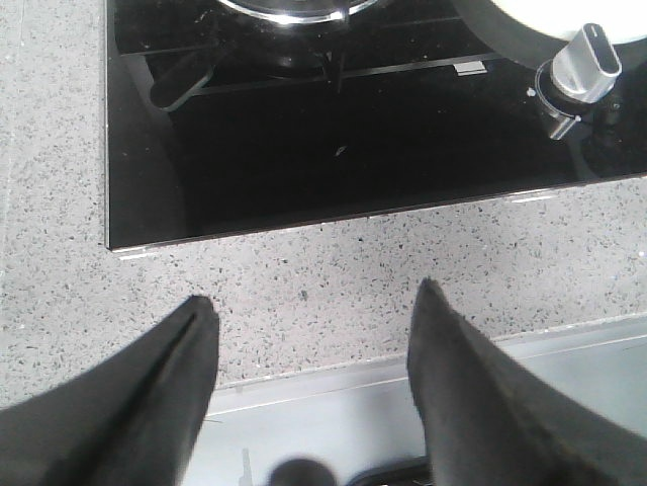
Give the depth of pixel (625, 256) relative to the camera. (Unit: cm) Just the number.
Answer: 30.1
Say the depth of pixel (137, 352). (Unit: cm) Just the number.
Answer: 8.7
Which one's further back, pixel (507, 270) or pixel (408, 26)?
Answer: pixel (408, 26)
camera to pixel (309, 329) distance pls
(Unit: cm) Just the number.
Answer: 27.7
